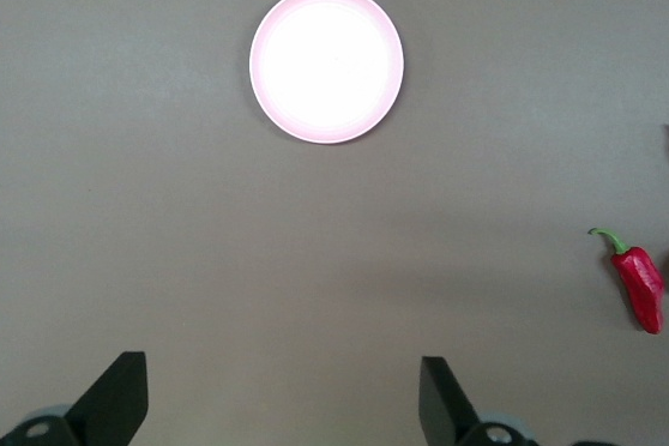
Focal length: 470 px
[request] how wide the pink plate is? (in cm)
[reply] 19.9
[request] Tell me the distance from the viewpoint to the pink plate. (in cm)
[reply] 61.1
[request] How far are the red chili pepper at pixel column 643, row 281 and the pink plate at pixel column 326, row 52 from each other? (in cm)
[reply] 53.1
